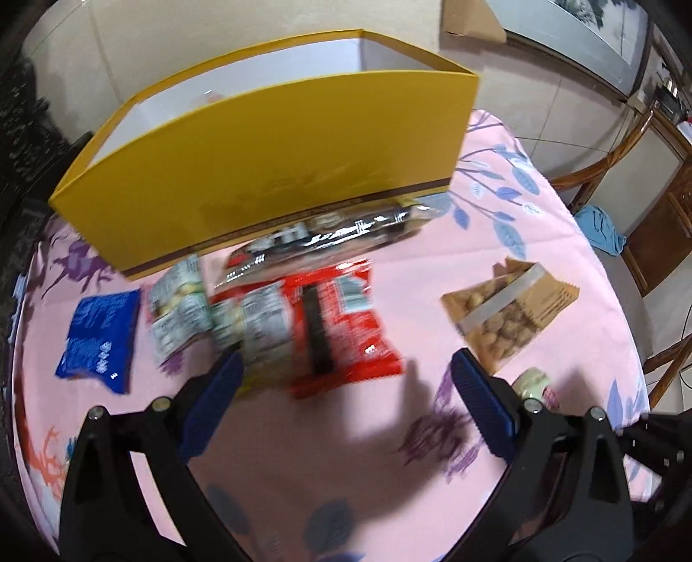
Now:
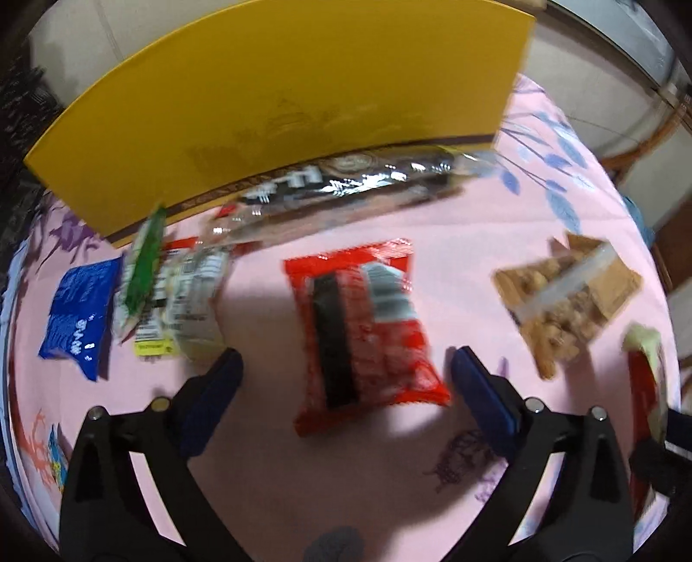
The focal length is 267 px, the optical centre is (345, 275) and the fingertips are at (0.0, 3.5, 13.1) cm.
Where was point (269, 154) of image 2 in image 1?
[264, 208]
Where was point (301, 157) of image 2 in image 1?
[289, 211]
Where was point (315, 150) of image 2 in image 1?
[301, 205]
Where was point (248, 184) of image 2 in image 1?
[246, 233]
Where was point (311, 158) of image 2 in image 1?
[297, 211]
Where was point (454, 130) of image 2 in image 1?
[414, 180]
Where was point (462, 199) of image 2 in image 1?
[417, 238]
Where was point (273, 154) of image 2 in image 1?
[267, 209]
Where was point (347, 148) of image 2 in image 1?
[325, 202]
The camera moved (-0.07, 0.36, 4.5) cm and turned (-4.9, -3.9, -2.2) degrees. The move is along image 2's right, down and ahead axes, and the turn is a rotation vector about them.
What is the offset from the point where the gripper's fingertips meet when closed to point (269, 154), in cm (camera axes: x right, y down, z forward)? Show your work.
Same point in image 1: (264, 208)
Lens distortion: too large to triangulate
Depth by eye ≈ 13.7 cm
Right of the camera ≈ -4.4 cm
Down from the camera ≈ -6.9 cm
Offset = (right, down, depth) − fingertips = (-4.4, -6.9, 13.7) − (0.0, 3.5, 13.1) = (-4.4, -10.4, 0.6) cm
Between the fingers? no
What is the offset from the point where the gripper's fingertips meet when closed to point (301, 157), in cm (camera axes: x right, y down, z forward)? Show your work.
Same point in image 1: (289, 211)
Lens distortion: too large to triangulate
Depth by eye ≈ 14.5 cm
Right of the camera ≈ -2.6 cm
Down from the camera ≈ -6.9 cm
Offset = (right, down, depth) − fingertips = (-2.6, -6.9, 14.5) − (0.0, 3.5, 13.1) = (-2.6, -10.4, 1.4) cm
Between the fingers? no
